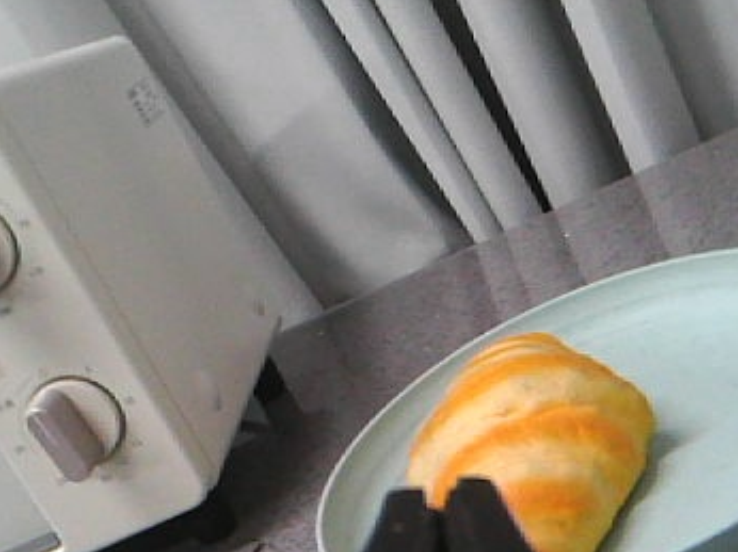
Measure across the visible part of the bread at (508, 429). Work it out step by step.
Real size ≈ 6.7 cm
Endpoints: (445, 391), (627, 502)
Size in pixels = √((627 - 445)² + (502 - 391)²) = 213 px
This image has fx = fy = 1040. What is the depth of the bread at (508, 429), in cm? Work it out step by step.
Depth = focal length · real size / size in pixels = 1040 · 6.7 / 213 = 32.7 cm
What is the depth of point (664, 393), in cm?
36.9
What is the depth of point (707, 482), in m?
0.308
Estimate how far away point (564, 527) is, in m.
0.287
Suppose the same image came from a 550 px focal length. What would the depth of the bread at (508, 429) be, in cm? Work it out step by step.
Depth = focal length · real size / size in pixels = 550 · 6.7 / 213 = 17.3 cm
